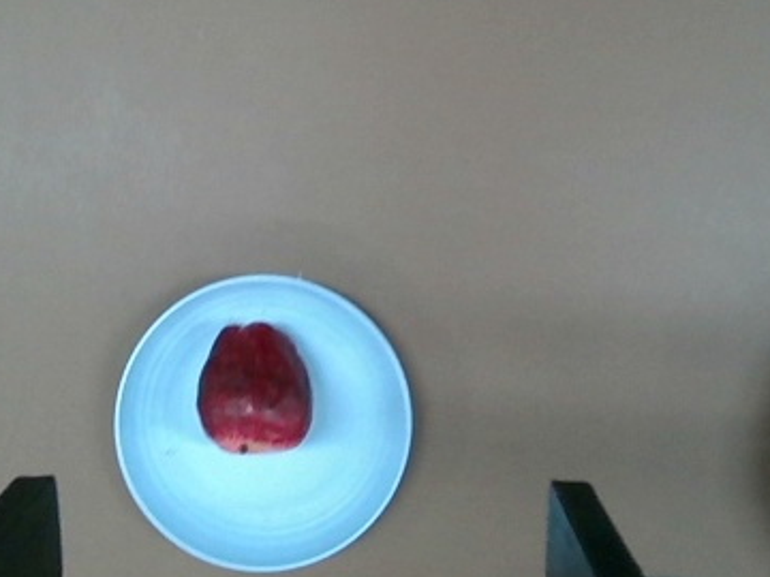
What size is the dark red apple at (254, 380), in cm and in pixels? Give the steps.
True size ~ 8.0 cm
Endpoints: (254, 323), (254, 451)
Size in the image = 451 - 323 = 128 px
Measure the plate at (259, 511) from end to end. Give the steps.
True size ~ 19.9 cm
Endpoints: (264, 276), (264, 571)
Size in the image = 571 - 276 = 295 px
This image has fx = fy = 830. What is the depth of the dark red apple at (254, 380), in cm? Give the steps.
Depth = focal length * true size / size in the image = 830 * 8.0 / 128 = 51.9 cm
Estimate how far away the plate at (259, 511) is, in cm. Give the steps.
Depth = focal length * true size / size in the image = 830 * 19.9 / 295 = 56.0 cm
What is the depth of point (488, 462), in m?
0.584
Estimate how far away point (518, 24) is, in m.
0.588
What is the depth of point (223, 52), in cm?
58.3
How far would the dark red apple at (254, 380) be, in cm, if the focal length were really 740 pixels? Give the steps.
Depth = focal length * true size / size in the image = 740 * 8.0 / 128 = 46.2 cm
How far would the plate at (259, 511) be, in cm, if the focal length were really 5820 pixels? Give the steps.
Depth = focal length * true size / size in the image = 5820 * 19.9 / 295 = 392.6 cm
